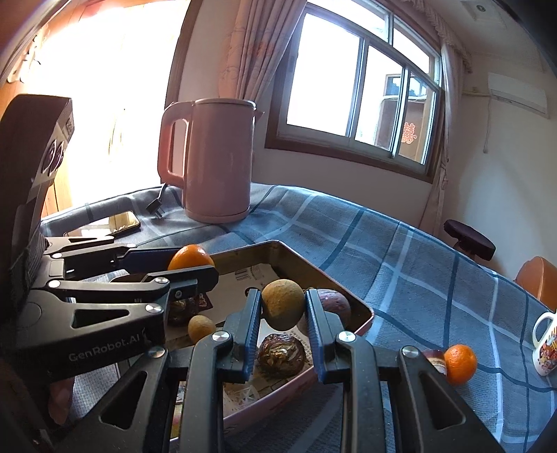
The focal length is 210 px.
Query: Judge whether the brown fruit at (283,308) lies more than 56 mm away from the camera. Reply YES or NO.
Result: YES
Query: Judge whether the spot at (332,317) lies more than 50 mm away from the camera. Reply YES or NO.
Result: YES
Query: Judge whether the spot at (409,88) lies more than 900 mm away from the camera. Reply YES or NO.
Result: YES
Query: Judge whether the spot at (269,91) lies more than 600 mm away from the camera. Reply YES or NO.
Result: YES
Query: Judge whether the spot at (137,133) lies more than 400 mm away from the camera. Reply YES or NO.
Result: YES
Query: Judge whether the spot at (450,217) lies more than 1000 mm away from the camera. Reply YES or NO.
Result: YES
